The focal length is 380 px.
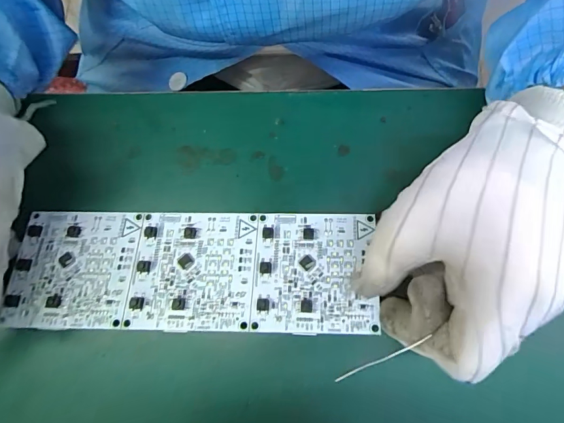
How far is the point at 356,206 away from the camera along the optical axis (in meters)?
0.231

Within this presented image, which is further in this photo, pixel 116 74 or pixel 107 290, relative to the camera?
pixel 116 74

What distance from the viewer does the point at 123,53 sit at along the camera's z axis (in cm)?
40.4

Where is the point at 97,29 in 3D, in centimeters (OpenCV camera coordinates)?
(-19.4, -19.4, 40.0)

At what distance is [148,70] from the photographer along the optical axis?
1.290 ft

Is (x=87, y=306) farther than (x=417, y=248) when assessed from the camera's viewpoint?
Yes

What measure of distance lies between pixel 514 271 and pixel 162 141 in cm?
21.1

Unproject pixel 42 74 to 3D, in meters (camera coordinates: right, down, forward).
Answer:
(-0.168, -0.098, 0.273)

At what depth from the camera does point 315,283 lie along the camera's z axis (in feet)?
0.712

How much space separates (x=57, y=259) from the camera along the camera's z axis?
0.239 meters

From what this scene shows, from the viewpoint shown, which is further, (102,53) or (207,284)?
(102,53)

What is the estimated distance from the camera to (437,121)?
0.227m

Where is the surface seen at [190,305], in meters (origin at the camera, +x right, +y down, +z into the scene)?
(-0.050, 0.051, 0.222)

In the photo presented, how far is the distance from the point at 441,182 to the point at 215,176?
142 millimetres

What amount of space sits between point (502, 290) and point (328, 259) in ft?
0.320

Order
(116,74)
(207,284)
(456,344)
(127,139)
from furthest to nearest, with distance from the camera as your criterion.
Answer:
1. (116,74)
2. (127,139)
3. (207,284)
4. (456,344)

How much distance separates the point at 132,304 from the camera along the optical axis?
22.2cm

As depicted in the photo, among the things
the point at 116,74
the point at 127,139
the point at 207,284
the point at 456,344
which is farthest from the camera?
the point at 116,74

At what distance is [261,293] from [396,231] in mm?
89

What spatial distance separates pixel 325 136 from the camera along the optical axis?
0.780ft

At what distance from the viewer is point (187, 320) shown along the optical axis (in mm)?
220

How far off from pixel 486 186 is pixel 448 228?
23 mm

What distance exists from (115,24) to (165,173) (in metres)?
0.226
